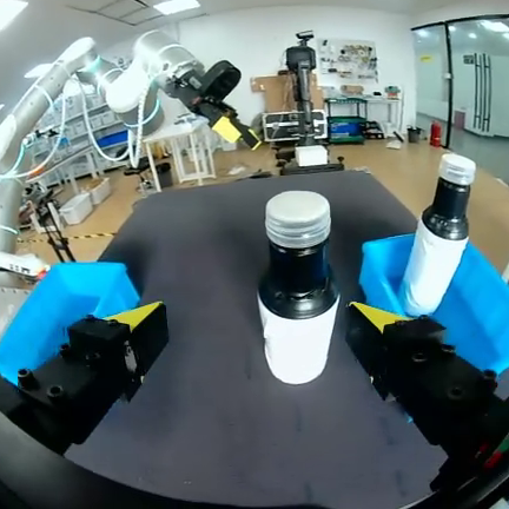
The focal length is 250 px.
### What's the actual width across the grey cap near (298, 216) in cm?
Close to 3.8 cm.

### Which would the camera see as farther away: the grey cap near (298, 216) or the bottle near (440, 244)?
The bottle.

